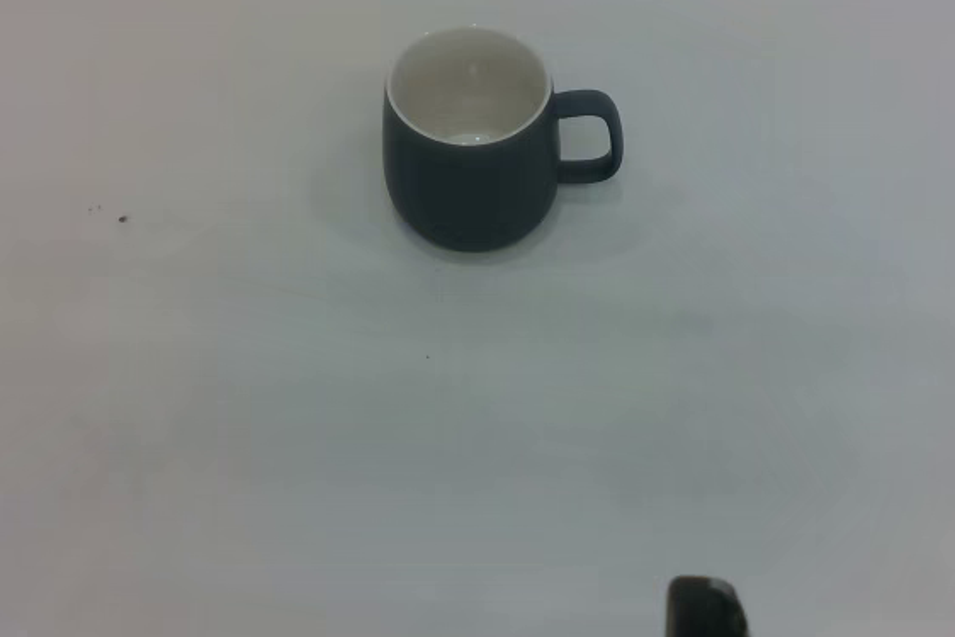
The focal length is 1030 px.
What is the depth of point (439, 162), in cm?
50.1
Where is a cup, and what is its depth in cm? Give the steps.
Position in the image: (473, 107)
Edges: (424, 38), (544, 213)
Size in the image = √((544 - 424)² + (213 - 38)²) = 212 px
Actual size ≈ 10.8 cm
Depth = focal length · actual size / size in the image = 1030 · 10.8 / 212 = 52.5 cm
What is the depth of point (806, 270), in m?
0.554
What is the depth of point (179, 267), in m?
0.551
